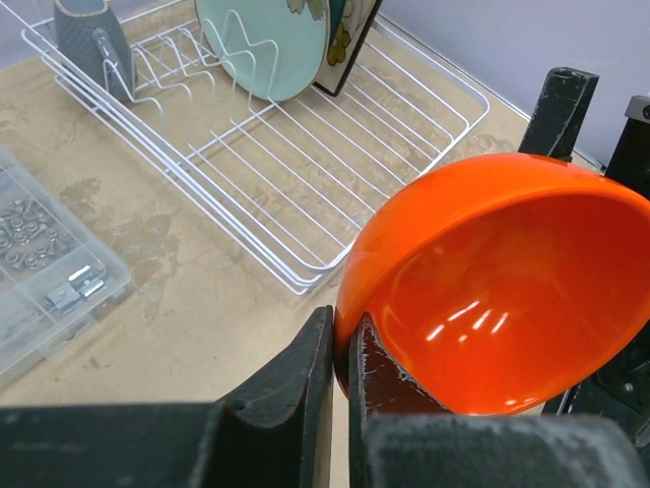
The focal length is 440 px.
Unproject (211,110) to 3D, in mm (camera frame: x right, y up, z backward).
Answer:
(-137, 164, -552)

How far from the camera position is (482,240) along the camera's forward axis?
167 mm

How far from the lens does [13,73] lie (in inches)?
20.74

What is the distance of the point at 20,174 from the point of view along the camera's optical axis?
429mm

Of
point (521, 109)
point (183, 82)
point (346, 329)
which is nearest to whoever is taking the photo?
point (346, 329)

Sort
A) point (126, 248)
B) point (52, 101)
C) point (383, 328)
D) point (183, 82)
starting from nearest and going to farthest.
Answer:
point (383, 328) < point (126, 248) < point (52, 101) < point (183, 82)

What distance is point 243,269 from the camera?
0.460 m

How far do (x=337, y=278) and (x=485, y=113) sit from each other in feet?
1.188

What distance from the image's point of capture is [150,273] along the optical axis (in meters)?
0.442

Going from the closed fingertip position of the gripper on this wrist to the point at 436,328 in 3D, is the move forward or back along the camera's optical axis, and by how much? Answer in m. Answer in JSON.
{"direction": "forward", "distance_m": 0.030}

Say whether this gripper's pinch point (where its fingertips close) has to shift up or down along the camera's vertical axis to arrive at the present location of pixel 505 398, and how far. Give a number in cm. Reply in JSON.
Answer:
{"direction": "down", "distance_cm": 3.7}

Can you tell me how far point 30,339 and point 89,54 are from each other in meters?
0.274

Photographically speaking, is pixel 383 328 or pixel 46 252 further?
pixel 46 252

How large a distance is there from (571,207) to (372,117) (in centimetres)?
48.5

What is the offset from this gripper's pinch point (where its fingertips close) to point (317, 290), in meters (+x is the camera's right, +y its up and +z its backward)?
(-0.014, -0.023, -0.316)

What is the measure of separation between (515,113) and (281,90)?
0.376 metres

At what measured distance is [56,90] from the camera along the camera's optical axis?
526 mm

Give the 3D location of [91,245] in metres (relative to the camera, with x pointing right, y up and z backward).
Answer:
(-0.205, -0.001, -0.407)

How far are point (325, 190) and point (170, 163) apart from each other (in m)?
0.174

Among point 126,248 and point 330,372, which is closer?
point 330,372

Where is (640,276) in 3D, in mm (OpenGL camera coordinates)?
(105, -11, -136)

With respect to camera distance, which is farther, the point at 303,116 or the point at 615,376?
the point at 303,116

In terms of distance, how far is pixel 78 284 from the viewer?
15.35 inches

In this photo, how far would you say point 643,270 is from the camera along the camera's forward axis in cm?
13.4

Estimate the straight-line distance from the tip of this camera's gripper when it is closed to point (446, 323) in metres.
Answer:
0.055

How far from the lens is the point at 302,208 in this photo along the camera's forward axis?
0.507 metres

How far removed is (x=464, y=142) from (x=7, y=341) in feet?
1.822
